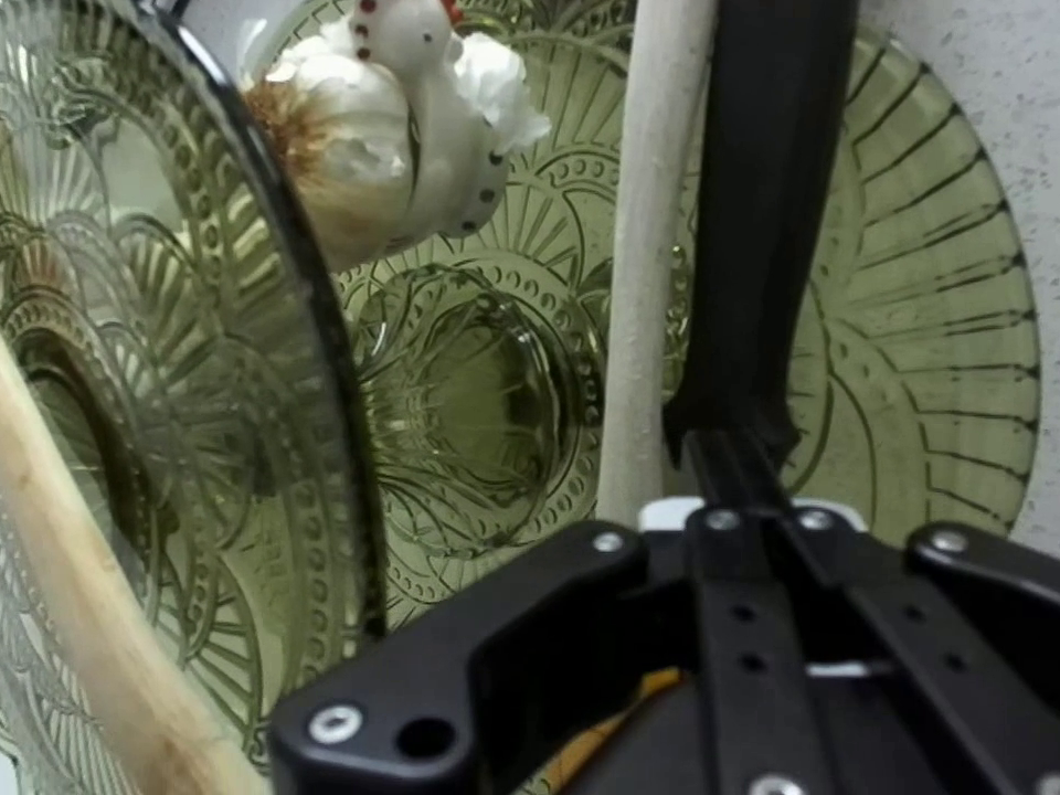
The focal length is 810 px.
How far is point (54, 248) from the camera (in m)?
0.17
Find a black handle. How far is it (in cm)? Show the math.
Pixel: (769, 200)
Opposite edges: (697, 219), (817, 235)
Size in pixels = sqrt((817 - 697)^2 + (235 - 219)^2) = 121 px
True size: about 2.7 cm
Depth = focal length * true size / size in pixels = 810 * 2.7 / 121 = 18.1 cm
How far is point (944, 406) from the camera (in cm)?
17.8
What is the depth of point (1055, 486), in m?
0.27
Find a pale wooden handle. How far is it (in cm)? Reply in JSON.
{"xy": [643, 266], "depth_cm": 18.3}
